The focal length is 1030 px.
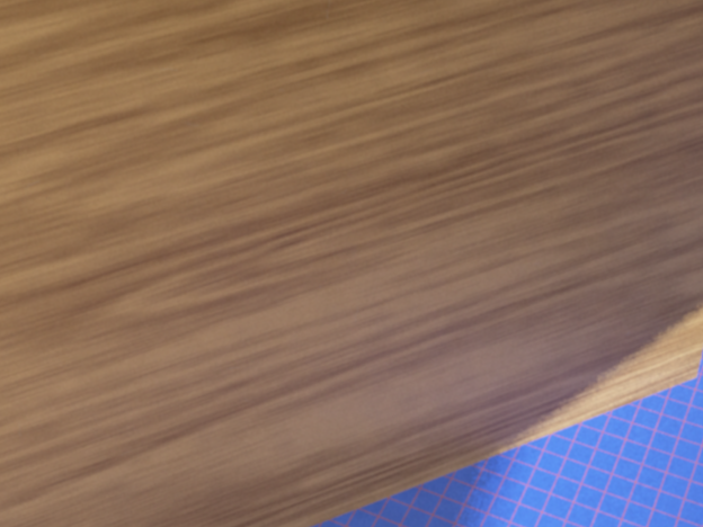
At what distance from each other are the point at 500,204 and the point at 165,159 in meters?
0.12

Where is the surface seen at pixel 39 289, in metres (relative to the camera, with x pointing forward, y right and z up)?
(0.296, -0.090, -0.008)

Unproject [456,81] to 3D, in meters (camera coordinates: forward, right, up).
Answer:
(0.309, 0.032, 0.055)

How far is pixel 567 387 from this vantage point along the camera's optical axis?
1.416 feet

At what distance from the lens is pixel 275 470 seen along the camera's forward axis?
390 millimetres

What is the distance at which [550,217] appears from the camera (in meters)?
0.36

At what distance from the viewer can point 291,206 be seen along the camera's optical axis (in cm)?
31.4

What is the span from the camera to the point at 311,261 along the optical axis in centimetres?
33.1

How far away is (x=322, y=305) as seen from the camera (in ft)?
1.13

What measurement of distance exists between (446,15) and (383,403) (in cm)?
15.8

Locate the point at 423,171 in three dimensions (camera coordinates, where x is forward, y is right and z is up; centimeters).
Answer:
(32.6, 2.3, 2.9)

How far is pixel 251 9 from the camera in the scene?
0.879 feet

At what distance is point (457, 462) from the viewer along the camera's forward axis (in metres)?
0.43

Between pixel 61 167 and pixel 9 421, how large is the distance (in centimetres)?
9.5

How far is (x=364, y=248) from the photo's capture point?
0.34m

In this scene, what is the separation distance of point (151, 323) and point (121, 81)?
0.09 meters

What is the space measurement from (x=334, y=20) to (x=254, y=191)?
57 millimetres
